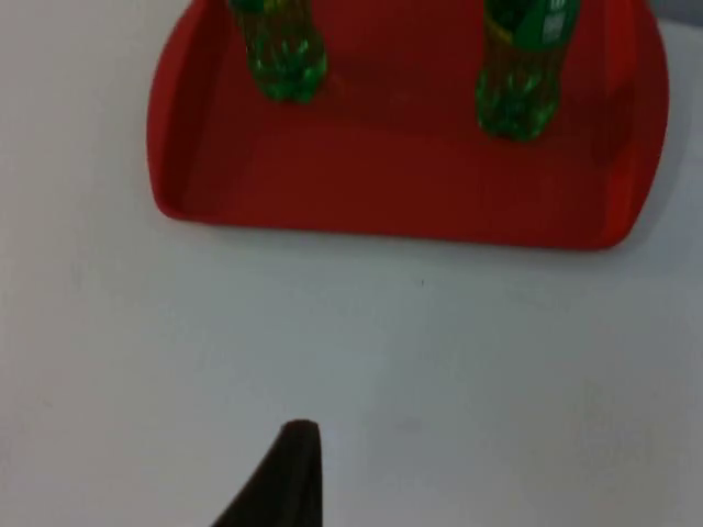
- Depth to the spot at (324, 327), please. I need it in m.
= 0.469
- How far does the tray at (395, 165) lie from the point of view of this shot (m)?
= 0.511
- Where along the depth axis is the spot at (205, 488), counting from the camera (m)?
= 0.434
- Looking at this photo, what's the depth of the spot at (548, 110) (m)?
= 0.481
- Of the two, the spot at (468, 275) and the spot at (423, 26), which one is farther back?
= spot at (423, 26)
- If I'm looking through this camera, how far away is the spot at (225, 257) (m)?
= 0.504
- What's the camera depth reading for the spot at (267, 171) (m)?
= 0.524
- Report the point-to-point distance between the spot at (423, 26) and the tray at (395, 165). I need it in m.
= 0.136
